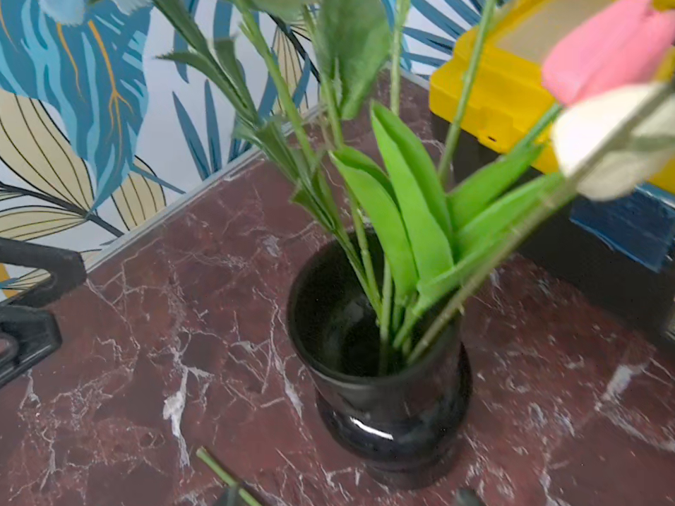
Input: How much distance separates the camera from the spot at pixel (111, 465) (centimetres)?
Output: Close to 42.7 centimetres.
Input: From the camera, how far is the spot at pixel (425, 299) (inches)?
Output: That's 9.7 inches.
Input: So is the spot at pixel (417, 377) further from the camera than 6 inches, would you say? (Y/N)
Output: Y
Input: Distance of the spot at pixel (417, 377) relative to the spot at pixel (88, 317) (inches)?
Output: Best guess: 17.3 inches.
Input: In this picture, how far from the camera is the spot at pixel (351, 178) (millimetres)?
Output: Its depth is about 205 millimetres.
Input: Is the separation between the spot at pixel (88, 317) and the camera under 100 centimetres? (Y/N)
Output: Y
